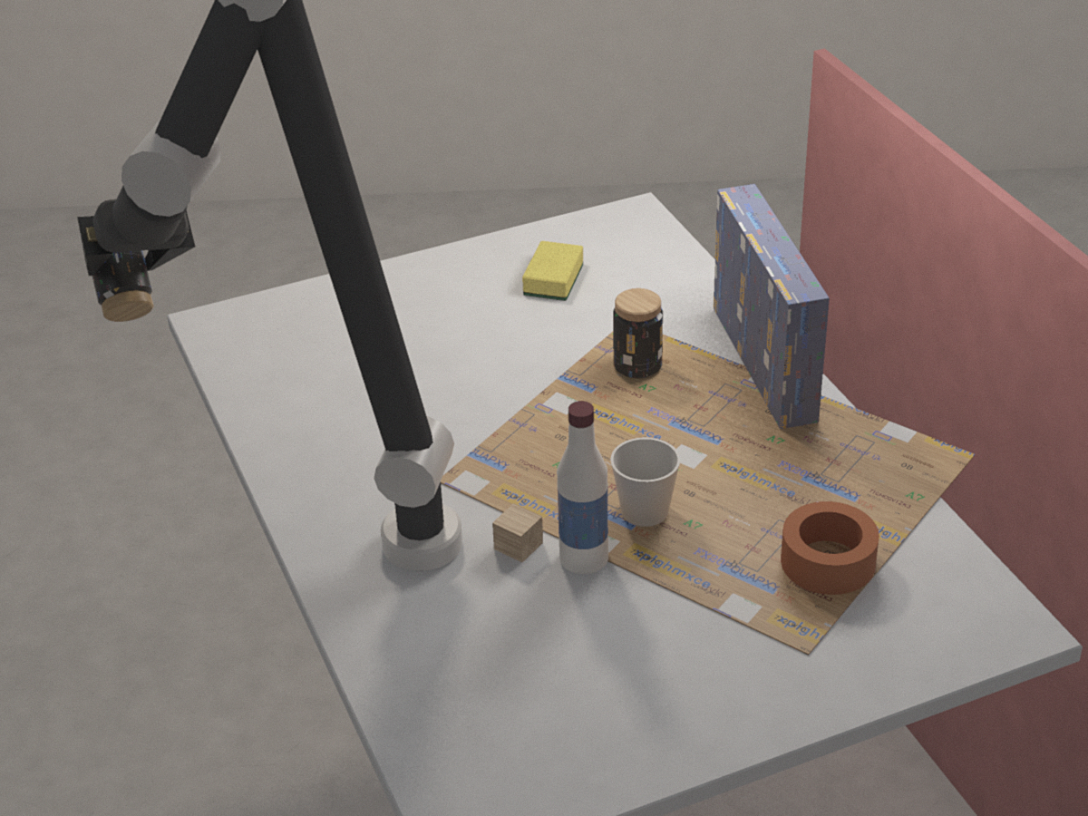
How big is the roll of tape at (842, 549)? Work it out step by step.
Physical span ≈ 11.3 cm
Edges: (781, 544), (877, 552)
Span in the image = √((877 - 781)² + (552 - 544)²) = 96 px
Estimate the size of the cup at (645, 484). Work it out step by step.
Physical span ≈ 11.1 cm
Edges: (645, 438), (645, 526)
Span in the image = 526 - 438 = 88 px
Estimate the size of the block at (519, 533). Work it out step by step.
Physical span ≈ 6.5 cm
Edges: (494, 521), (540, 543)
Span in the image = √((540 - 494)² + (543 - 521)²) = 51 px
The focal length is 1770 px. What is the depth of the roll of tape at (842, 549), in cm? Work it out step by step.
Depth = focal length · physical span / span in the image = 1770 · 11.3 / 96 = 208.3 cm
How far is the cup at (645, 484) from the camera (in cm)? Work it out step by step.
Depth = focal length · physical span / span in the image = 1770 · 11.1 / 88 = 223.3 cm
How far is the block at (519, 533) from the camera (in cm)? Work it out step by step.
Depth = focal length · physical span / span in the image = 1770 · 6.5 / 51 = 225.6 cm
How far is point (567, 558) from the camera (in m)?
2.14
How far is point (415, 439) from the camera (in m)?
2.06
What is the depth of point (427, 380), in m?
2.47
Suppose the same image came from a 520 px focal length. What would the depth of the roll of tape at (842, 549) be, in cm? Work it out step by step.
Depth = focal length · physical span / span in the image = 520 · 11.3 / 96 = 61.2 cm
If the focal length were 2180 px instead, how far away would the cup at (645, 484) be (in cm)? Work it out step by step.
Depth = focal length · physical span / span in the image = 2180 · 11.1 / 88 = 275.0 cm
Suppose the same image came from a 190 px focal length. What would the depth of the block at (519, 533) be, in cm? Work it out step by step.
Depth = focal length · physical span / span in the image = 190 · 6.5 / 51 = 24.2 cm
